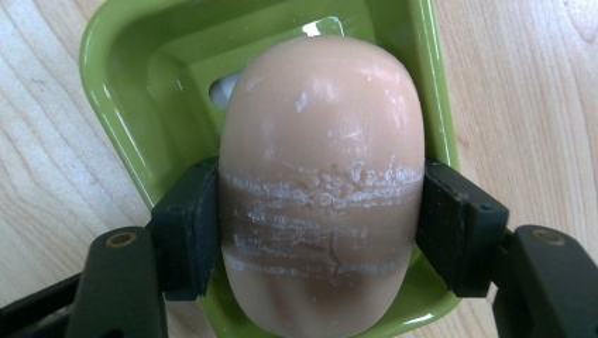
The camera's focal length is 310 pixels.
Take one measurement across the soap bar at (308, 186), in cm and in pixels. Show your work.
Physical size ~ 5.5 cm
Edges: (218, 184), (420, 189)
Size in pixels = sqrt((420 - 218)**2 + (189 - 184)**2) = 202 px
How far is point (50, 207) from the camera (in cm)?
11.8
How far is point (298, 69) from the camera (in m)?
0.072
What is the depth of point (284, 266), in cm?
8.1
